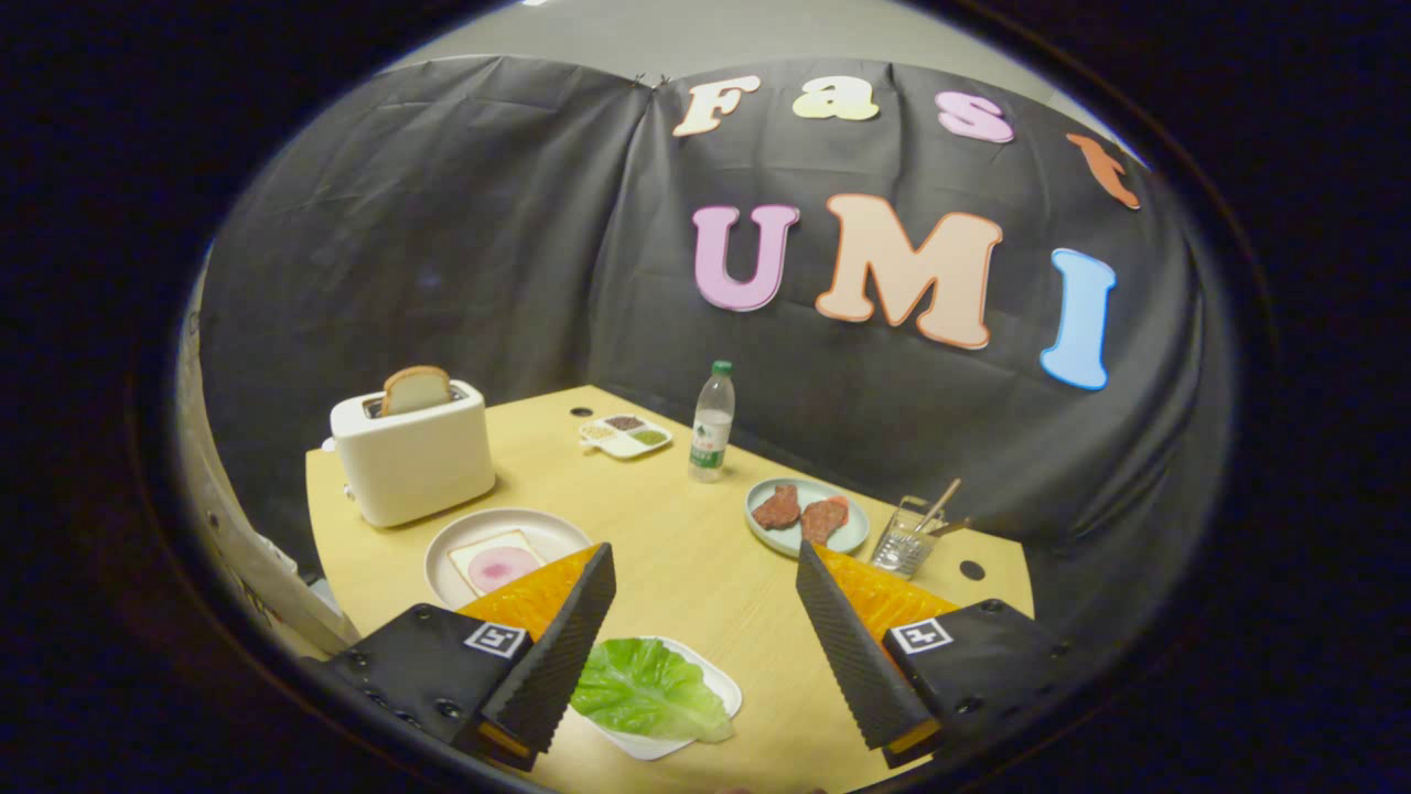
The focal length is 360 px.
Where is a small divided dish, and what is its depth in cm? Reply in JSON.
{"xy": [626, 436], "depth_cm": 70.9}
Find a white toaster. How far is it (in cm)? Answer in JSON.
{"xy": [411, 454], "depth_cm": 32.0}
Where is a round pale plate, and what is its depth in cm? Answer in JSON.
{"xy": [441, 565], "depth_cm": 28.1}
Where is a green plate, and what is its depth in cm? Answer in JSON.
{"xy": [769, 536], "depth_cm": 46.2}
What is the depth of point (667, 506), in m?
0.541
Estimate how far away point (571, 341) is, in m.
1.090
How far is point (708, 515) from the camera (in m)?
0.533
